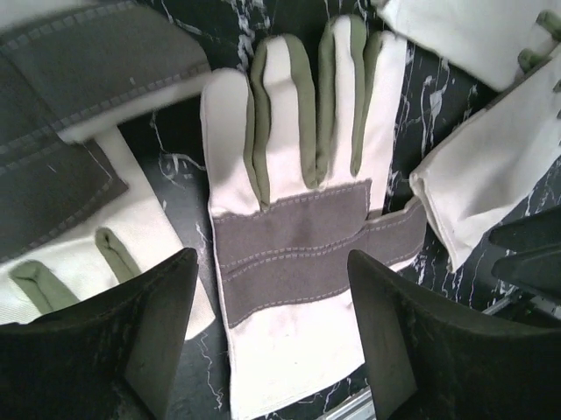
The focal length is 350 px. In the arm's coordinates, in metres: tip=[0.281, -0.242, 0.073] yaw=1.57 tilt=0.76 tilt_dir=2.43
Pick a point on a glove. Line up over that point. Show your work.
Glove: pixel (299, 190)
Spot straight below the gripper: (227, 223)
Gap right in the picture ≈ 0.047 m
Gap up in the picture ≈ 0.012 m
Picture right, in the arm's axes = (cos(yaw), sin(yaw)) = (cos(1.57), sin(1.57)) = (0.001, 1.000)
Picture up, in the arm's axes = (-sin(yaw), cos(yaw)) = (-1.000, 0.001)
Move = gap right * picture right + gap up * picture up = 0.047 * (0.001, 1.000) + 0.012 * (-1.000, 0.001) = (-0.012, 0.047) m
Goal = tip + move = (0.281, -0.242) + (-0.012, 0.047) = (0.269, -0.195) m
Distance to move = sqrt((-0.012)^2 + 0.047^2) = 0.049 m
Lined up before the move (within 0.02 m)? 0.049 >= 0.02, so no
